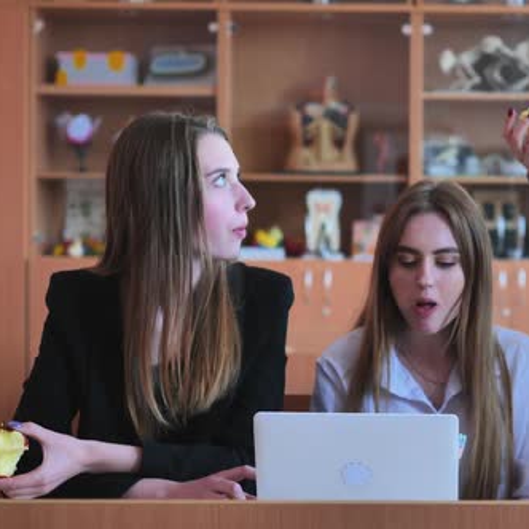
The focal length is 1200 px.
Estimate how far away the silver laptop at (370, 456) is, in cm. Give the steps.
Opposite edges: (254, 456), (461, 456)
Physical size ≈ 23.2 cm
Size in pixels = 461 - 254 = 207 px
Depth = focal length * physical size / size in pixels = 1200 * 23.2 / 207 = 134.5 cm
